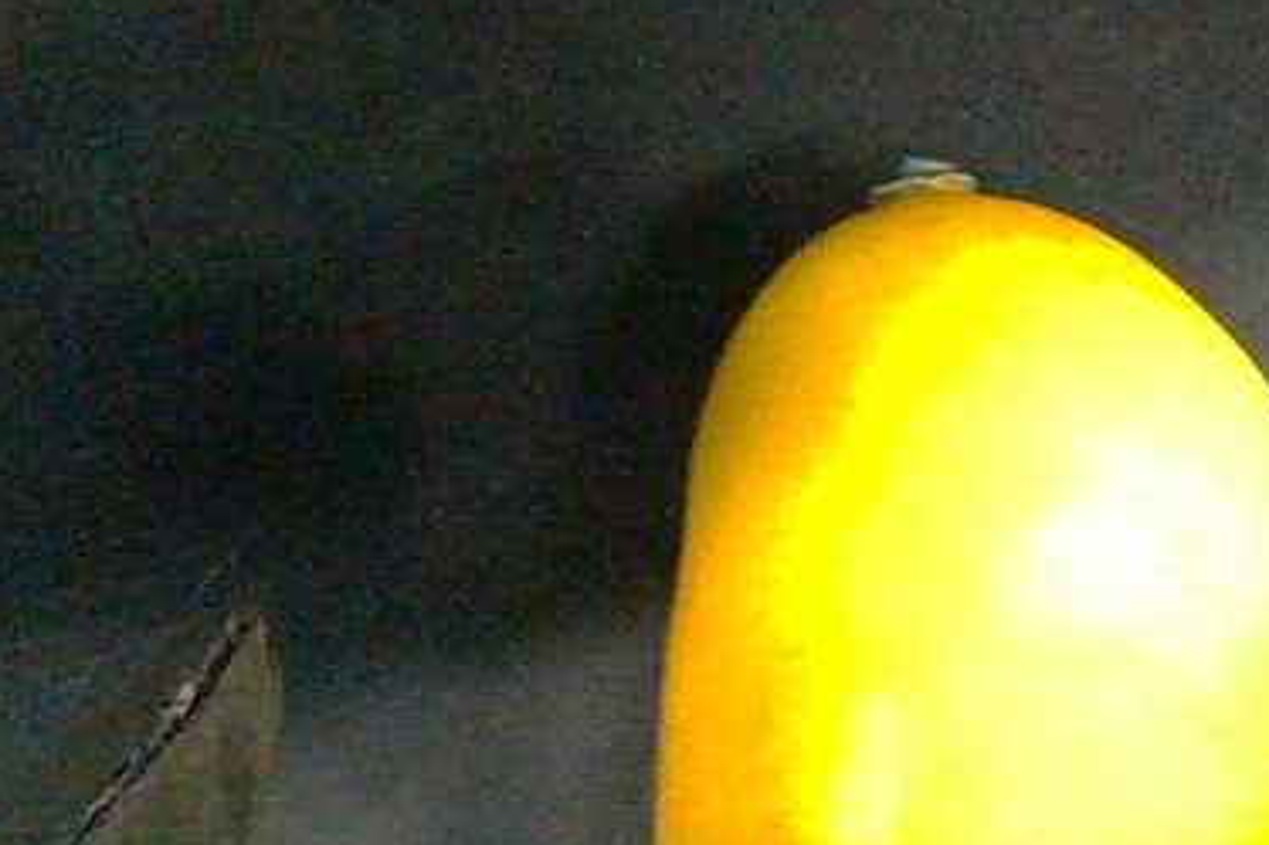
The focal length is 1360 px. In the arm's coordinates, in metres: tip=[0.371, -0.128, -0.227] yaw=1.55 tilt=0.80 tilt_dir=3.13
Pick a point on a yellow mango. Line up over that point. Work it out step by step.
Yellow mango: pixel (1033, 687)
Going straight down, the gripper lands at: (799, 631)
Gap right in the picture ≈ 0.015 m
Gap up in the picture ≈ -0.004 m
Picture right, in the arm's axes = (cos(yaw), sin(yaw)) = (cos(1.55), sin(1.55)) = (0.021, 1.000)
Picture up, in the arm's axes = (-sin(yaw), cos(yaw)) = (-1.000, 0.021)
Move = gap right · picture right + gap up · picture up = 0.015 · (0.021, 1.000) + (-0.004) · (-1.000, 0.021) = (0.004, 0.015) m
New position = tip + move = (0.371, -0.128) + (0.004, 0.015) = (0.375, -0.113) m
Distance to move = √(0.004² + 0.015²) = 0.016 m
Lined up already (within 0.02 m)? 0.016 < 0.02, so yes
